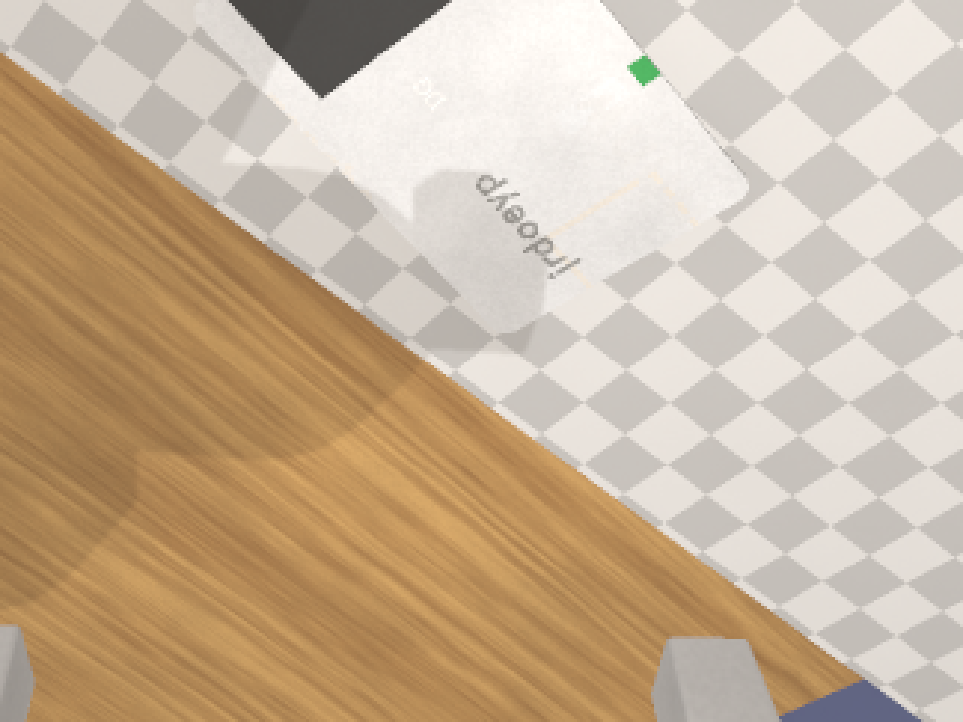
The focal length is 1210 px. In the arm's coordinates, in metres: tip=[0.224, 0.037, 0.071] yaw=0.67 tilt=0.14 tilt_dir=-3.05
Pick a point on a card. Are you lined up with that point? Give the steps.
Card: pixel (468, 78)
Where the gripper would land: (414, 154)
Offset right in the picture ≈ 0.008 m
Offset up in the picture ≈ 0.015 m
Picture right, in the arm's axes = (cos(yaw), sin(yaw)) = (cos(0.67), sin(0.67)) = (0.784, 0.621)
Picture up, in the arm's axes = (-sin(yaw), cos(yaw)) = (-0.621, 0.784)
Move = offset right × picture right + offset up × picture up = 0.008 × (0.784, 0.621) + 0.015 × (-0.621, 0.784) = (-0.003, 0.017) m
New position = tip + move = (0.224, 0.037) + (-0.003, 0.017) = (0.221, 0.054) m
Distance to move = √((-0.003)² + 0.017²) = 0.017 m
Lined up (within 0.02 m)? 0.017 < 0.02, so yes
